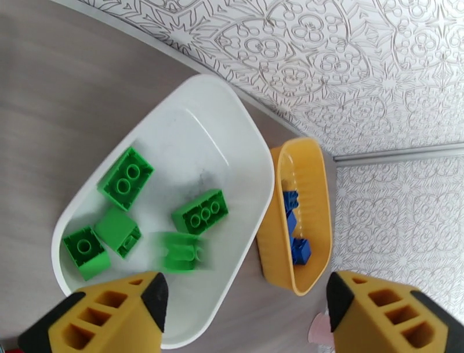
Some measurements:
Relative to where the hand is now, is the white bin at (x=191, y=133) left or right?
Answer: left
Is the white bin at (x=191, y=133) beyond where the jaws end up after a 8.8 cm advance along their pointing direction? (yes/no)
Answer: yes
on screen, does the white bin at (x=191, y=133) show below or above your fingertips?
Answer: above
